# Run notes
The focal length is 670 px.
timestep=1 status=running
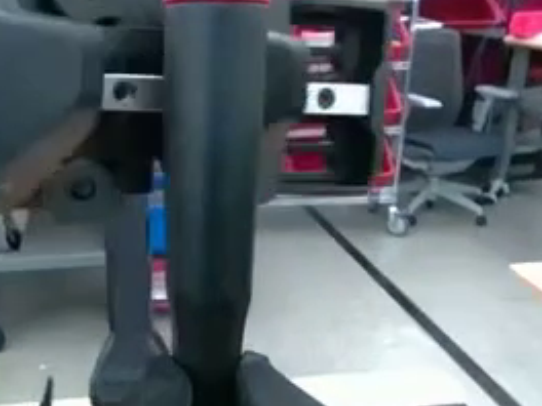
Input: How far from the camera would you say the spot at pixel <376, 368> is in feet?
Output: 8.1 ft
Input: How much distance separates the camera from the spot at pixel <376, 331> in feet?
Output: 9.0 ft
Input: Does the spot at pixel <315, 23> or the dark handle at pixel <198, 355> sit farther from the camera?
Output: the spot at pixel <315, 23>
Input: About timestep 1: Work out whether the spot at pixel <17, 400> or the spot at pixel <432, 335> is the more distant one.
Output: the spot at pixel <432, 335>
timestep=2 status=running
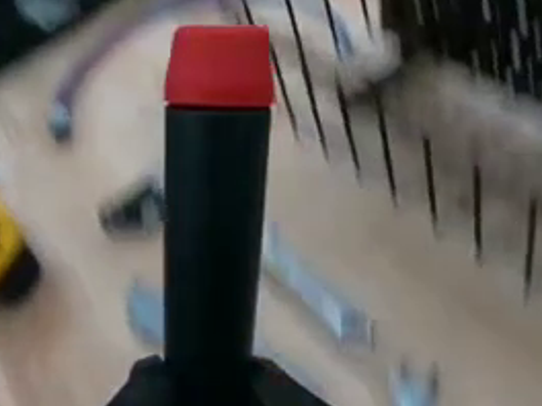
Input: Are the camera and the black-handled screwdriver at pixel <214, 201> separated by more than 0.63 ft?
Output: no
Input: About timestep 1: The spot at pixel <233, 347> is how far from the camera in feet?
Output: 0.3 ft
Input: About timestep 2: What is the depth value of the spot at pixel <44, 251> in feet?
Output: 1.5 ft
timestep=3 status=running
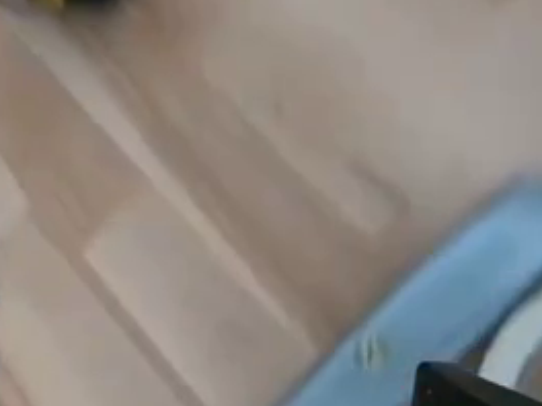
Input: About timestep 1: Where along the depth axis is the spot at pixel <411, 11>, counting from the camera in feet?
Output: 12.2 ft
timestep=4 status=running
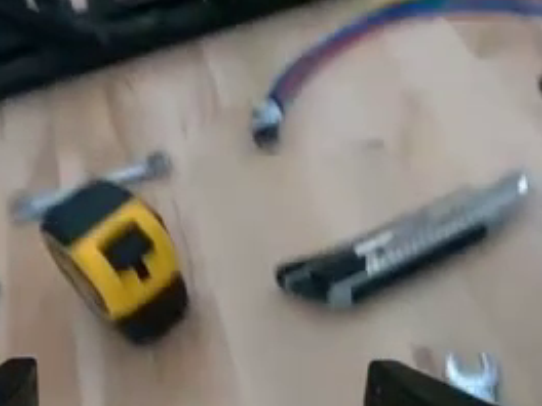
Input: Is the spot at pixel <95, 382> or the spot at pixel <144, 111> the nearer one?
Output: the spot at pixel <95, 382>
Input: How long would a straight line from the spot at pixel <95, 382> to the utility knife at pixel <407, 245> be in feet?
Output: 0.6 ft
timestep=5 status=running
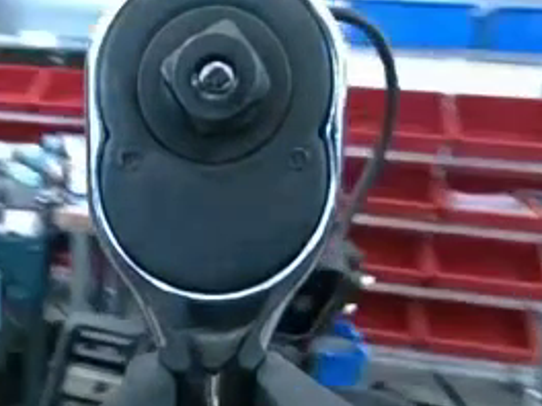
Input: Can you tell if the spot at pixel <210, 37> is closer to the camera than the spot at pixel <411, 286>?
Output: yes
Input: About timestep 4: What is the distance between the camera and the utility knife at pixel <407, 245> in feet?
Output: 1.3 ft
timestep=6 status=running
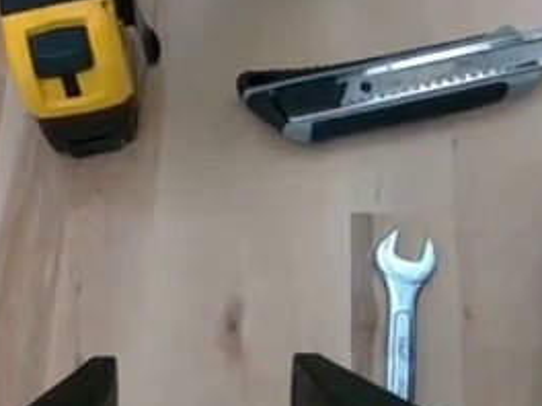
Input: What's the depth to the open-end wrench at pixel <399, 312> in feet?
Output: 0.9 ft
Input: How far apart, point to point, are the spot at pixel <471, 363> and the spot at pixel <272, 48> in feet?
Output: 0.6 ft
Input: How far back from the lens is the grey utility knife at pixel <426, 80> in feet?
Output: 1.0 ft
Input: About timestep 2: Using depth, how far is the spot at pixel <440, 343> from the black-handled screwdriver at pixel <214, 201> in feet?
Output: 1.0 ft
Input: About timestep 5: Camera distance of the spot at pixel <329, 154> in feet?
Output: 0.3 ft
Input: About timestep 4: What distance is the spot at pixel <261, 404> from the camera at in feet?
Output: 1.1 ft
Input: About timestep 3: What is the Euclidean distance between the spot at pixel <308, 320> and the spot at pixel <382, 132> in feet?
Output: 0.2 ft
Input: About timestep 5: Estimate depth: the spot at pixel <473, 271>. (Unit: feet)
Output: 11.6 ft
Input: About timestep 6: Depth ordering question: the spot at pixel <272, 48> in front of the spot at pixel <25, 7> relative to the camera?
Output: no
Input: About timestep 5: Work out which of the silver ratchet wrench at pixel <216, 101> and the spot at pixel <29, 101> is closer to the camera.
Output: the silver ratchet wrench at pixel <216, 101>
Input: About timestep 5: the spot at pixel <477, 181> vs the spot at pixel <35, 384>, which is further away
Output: the spot at pixel <477, 181>
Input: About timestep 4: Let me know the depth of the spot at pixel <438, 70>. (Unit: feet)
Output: 1.7 ft
